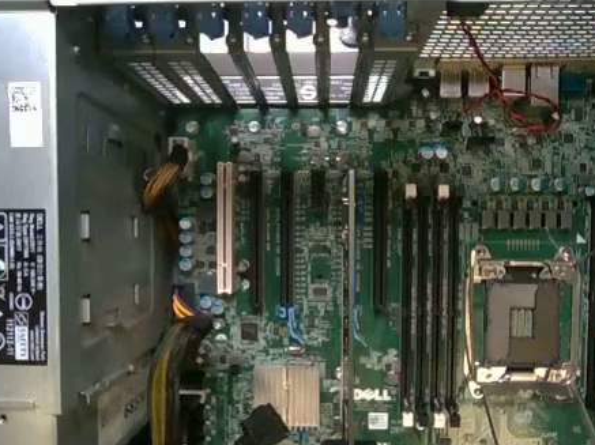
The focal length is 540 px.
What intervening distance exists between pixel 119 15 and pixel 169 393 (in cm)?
18.6

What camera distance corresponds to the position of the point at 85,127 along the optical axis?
0.809ft

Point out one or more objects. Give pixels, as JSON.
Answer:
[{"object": "ram", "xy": [351, 304]}]

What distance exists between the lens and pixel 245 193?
36.4cm

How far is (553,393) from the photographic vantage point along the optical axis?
338 millimetres

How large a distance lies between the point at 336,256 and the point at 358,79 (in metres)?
0.118

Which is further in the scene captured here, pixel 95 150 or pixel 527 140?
pixel 527 140

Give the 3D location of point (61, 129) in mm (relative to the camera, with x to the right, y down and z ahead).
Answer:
(-97, -38, 224)

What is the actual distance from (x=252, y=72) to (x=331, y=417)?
0.227 meters

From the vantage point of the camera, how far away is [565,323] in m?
0.350

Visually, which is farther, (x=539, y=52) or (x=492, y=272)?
(x=492, y=272)

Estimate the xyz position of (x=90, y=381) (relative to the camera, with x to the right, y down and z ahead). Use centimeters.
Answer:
(-9.6, 7.4, 24.7)

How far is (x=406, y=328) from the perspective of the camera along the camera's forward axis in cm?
35.3

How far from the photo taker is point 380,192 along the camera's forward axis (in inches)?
13.81

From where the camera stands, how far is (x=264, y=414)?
0.312m

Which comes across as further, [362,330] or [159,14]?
[362,330]

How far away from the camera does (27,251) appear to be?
0.219m

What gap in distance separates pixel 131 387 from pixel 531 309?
25.8 cm
